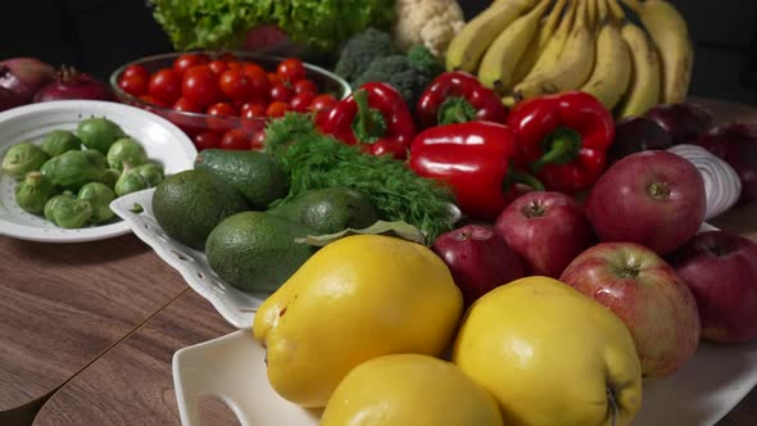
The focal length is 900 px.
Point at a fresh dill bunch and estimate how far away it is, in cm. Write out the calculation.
Position in the image: (357, 175)
Edge pixels: (266, 134), (452, 218)
Apparent size = √((452 − 266)² + (218 − 134)²) = 204 px
Actual size ≈ 13.9 cm
Depth = focal length × actual size ÷ apparent size = 900 × 13.9 ÷ 204 = 61.3 cm
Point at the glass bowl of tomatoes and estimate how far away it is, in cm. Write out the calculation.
Position in the image: (226, 93)
Edge pixels: (113, 90), (347, 95)
Apparent size = √((347 − 113)² + (95 − 90)²) = 234 px
Actual size ≈ 21.9 cm
Depth = focal length × actual size ÷ apparent size = 900 × 21.9 ÷ 234 = 84.2 cm
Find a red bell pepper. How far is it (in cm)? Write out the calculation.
Position in the image: (472, 164)
Edge pixels: (416, 136), (542, 189)
Apparent size = √((542 − 416)² + (189 − 136)²) = 137 px
Actual size ≈ 10.0 cm
Depth = focal length × actual size ÷ apparent size = 900 × 10.0 ÷ 137 = 65.7 cm
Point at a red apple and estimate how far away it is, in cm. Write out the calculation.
Position in the image: (642, 302)
Edge pixels: (592, 248), (690, 357)
Apparent size = √((690 − 592)² + (357 − 248)²) = 147 px
Actual size ≈ 7.5 cm
Depth = focal length × actual size ÷ apparent size = 900 × 7.5 ÷ 147 = 45.9 cm
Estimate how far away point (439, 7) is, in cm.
95.9
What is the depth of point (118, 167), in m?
0.67
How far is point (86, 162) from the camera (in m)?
0.65
